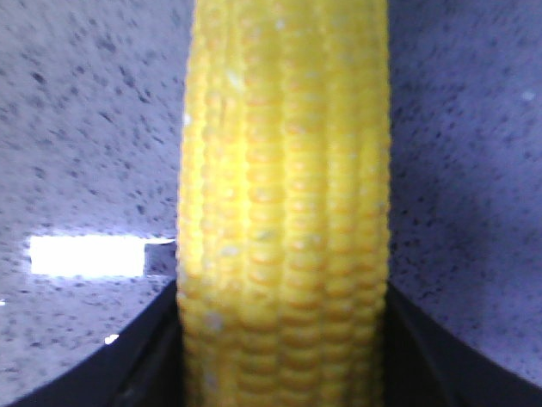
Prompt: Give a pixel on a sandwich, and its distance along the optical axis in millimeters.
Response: No sandwich in view, so I can't say.

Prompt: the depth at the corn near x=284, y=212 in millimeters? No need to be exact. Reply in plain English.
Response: It's roughly 80 millimeters from the lens.

